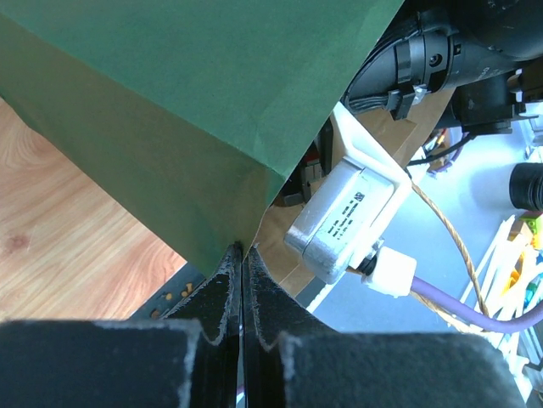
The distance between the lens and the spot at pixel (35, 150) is 28.4 cm.
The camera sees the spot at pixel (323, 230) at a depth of 14.1 cm.
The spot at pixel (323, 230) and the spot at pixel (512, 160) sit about 75.3 cm from each other.
